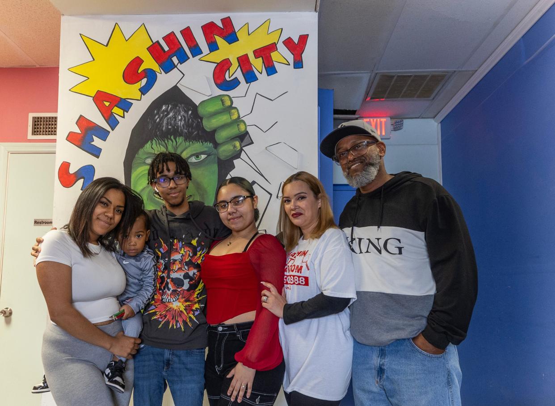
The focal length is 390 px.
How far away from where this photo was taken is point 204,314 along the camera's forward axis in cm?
190

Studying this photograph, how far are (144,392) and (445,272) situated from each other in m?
1.46

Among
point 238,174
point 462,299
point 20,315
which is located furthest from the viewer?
point 20,315

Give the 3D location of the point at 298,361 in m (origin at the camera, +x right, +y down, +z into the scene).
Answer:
(0.08, 0.65, 1.58)

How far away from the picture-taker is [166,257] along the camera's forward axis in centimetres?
194

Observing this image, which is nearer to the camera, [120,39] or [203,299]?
[203,299]

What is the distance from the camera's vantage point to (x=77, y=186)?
2.51m

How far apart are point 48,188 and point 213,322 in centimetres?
265

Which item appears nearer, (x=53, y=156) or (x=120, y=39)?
(x=120, y=39)

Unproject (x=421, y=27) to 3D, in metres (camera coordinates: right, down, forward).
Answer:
(1.18, -1.45, 3.19)

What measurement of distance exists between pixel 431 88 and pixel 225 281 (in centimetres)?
361

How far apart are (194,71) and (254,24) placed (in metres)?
0.51

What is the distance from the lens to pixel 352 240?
1.78 meters

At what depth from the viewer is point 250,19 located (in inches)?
102

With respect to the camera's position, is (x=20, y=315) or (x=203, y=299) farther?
(x=20, y=315)

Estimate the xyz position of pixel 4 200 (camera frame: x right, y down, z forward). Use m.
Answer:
(-2.50, -0.02, 3.54)

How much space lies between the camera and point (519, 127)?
312 centimetres

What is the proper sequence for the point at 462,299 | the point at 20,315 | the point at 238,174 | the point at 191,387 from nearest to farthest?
the point at 462,299 → the point at 191,387 → the point at 238,174 → the point at 20,315

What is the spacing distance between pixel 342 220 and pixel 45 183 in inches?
117

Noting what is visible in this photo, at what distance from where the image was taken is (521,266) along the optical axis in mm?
3014

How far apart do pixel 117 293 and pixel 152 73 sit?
4.95ft

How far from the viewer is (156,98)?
8.47ft

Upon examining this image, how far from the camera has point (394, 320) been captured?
1585 mm
